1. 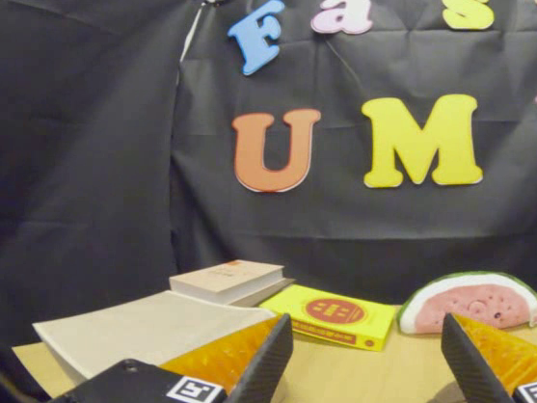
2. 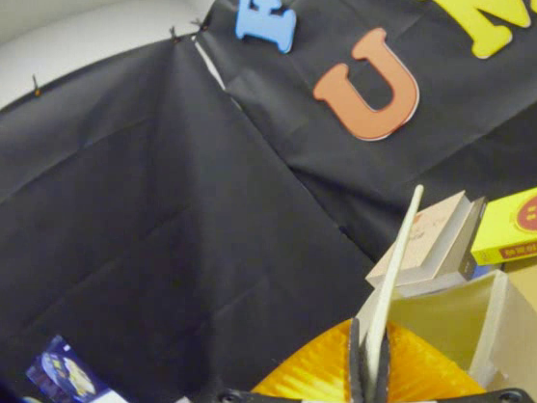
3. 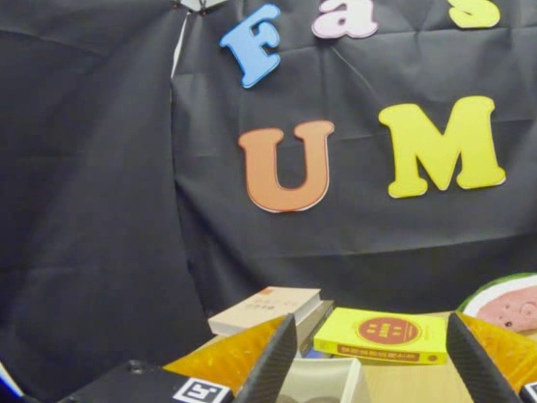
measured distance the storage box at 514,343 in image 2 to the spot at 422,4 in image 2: 33.1 inches.
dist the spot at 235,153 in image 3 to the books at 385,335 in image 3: 32.2 inches.
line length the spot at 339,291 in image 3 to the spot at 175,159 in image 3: 30.9 inches.
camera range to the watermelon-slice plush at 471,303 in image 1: 18.6 inches.
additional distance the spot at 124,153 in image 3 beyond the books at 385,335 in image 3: 17.6 inches.
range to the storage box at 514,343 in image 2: 6.1 inches.
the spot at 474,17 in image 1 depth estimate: 26.8 inches.
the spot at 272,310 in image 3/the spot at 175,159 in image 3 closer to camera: The spot at 272,310 in image 3.
